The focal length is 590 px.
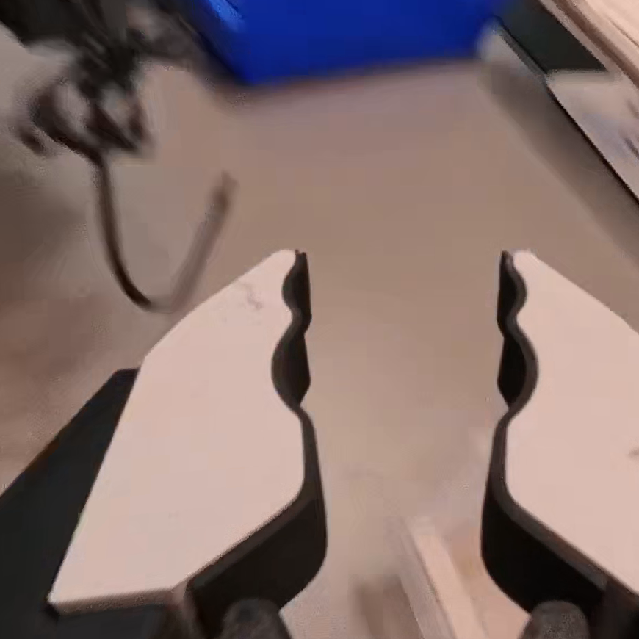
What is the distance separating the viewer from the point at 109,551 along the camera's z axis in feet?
0.236

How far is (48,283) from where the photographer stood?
33.2cm

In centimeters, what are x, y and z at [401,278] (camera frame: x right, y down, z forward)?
(5.7, -2.8, 38.1)

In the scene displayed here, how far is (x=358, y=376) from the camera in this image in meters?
0.334

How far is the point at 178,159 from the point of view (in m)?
0.401

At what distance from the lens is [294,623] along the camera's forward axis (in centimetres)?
26.1

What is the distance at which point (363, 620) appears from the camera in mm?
265

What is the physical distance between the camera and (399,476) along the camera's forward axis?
1.000 ft

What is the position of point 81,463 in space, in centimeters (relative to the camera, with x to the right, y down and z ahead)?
(-2.9, 1.8, 8.3)

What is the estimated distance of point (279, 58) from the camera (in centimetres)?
44.8

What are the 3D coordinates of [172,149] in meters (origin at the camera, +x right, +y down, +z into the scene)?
(-0.091, -0.113, 0.404)

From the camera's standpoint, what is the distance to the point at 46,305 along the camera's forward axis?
324 mm
